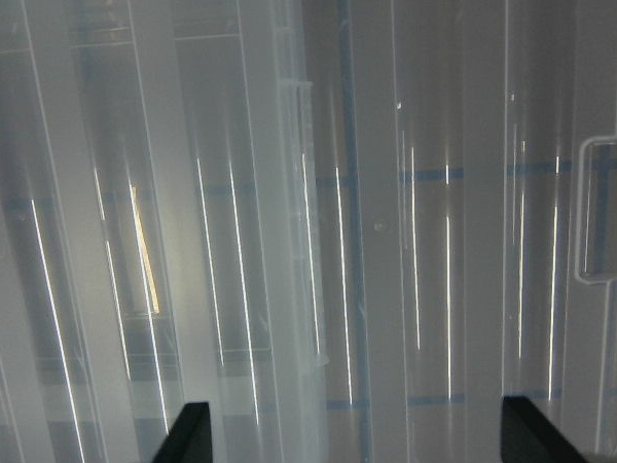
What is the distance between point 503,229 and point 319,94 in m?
0.22

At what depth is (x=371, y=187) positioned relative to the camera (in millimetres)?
462

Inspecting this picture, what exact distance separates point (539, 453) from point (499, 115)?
0.38m

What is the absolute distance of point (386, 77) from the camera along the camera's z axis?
0.44 metres

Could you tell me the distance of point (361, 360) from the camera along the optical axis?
1.639 feet

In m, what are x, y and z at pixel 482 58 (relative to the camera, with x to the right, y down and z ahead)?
(0.159, -0.158, 0.434)

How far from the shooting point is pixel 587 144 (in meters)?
0.45

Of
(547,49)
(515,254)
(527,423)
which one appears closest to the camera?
(527,423)

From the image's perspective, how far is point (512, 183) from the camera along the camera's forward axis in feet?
1.50

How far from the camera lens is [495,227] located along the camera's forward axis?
46.5cm

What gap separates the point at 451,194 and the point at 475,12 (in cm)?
16.4

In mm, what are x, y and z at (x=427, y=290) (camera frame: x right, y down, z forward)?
(120, 60, 481)

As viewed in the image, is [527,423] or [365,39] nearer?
[527,423]

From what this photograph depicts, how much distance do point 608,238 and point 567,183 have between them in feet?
0.23

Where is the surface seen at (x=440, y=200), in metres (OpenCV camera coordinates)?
(0.128, -0.030, 0.462)

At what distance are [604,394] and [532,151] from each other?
0.27 meters

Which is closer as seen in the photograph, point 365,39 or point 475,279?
point 365,39

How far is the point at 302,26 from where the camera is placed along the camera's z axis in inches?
17.11

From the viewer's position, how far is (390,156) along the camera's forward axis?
455mm

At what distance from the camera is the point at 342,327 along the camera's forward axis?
0.49 meters

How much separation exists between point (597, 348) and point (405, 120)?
30.9 cm

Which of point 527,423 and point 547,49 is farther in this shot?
point 547,49

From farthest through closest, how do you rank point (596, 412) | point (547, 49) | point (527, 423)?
point (596, 412), point (547, 49), point (527, 423)
